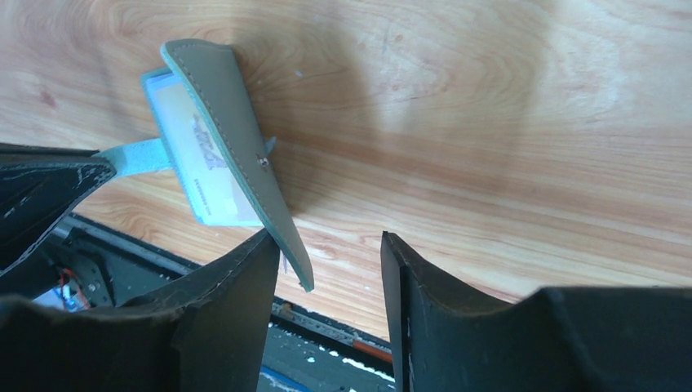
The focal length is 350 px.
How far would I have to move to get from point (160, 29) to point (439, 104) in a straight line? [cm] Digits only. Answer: 16
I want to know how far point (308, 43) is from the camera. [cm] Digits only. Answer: 16
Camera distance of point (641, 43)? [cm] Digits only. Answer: 11
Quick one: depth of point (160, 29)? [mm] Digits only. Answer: 197
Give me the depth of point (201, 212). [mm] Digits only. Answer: 228
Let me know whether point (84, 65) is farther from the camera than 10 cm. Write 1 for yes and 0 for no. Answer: 1
